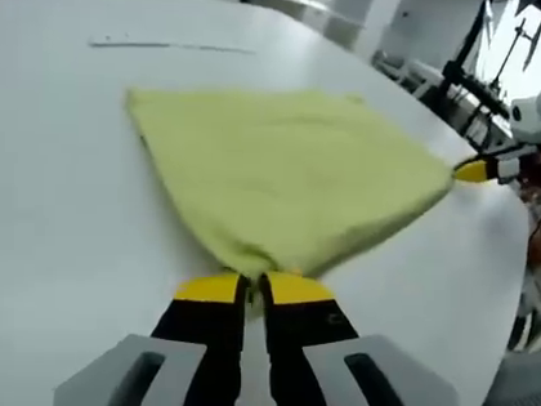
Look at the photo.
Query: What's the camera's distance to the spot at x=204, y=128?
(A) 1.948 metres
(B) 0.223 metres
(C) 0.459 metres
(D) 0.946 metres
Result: (B)
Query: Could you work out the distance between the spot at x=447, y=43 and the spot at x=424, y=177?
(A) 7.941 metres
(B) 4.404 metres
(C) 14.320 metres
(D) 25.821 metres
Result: (B)
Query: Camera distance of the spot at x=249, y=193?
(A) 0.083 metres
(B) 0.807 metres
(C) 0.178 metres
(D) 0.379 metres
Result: (C)
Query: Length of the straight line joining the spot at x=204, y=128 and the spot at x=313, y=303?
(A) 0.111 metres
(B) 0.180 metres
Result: (B)
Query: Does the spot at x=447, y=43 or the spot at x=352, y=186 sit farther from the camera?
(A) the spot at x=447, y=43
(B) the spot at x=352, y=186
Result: (A)
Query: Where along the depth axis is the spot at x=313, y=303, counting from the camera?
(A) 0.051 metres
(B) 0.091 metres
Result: (B)
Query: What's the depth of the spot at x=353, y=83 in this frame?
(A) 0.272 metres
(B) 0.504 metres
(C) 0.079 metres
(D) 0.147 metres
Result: (B)
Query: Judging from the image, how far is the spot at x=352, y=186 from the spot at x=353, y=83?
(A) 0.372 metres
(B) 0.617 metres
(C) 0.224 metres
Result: (A)
